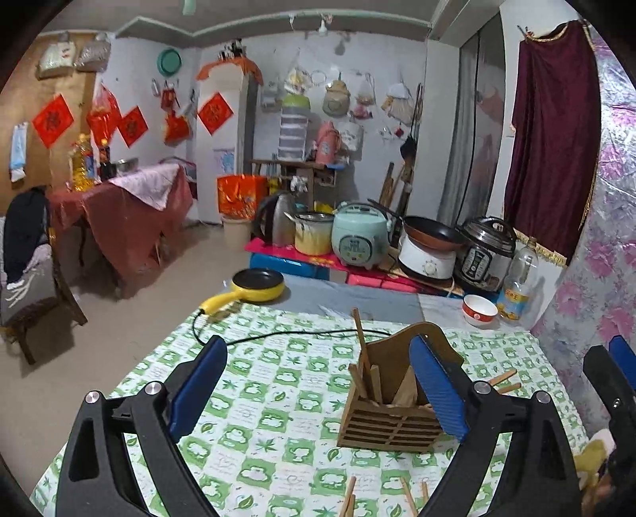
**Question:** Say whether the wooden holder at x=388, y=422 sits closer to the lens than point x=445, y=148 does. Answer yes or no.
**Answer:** yes

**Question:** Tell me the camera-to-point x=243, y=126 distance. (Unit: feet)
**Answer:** ~6.4 feet

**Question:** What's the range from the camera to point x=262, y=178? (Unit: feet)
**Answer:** ~5.9 feet

